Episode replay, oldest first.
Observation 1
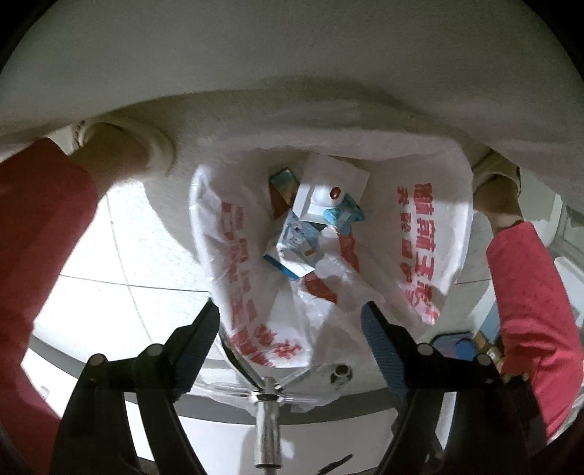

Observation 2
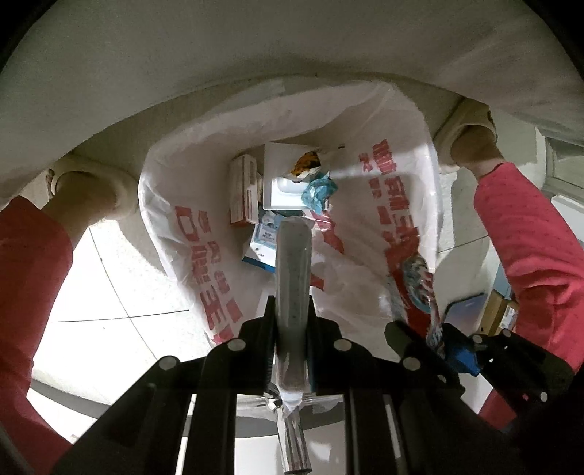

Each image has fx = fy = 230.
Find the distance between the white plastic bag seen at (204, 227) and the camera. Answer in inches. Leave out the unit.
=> 8.6
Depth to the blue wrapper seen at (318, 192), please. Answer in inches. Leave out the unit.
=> 12.4
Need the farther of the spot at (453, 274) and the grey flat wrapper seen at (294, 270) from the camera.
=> spot at (453, 274)
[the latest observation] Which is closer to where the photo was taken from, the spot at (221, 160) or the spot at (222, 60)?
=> spot at (222, 60)
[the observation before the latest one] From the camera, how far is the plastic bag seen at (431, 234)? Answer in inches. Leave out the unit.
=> 8.2
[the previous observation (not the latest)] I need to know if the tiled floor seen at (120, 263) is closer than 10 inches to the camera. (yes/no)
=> No.
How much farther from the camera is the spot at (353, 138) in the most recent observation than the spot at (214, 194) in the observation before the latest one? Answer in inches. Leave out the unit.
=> 3.2
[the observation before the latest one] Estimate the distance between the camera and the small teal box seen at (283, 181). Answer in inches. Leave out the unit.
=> 13.0
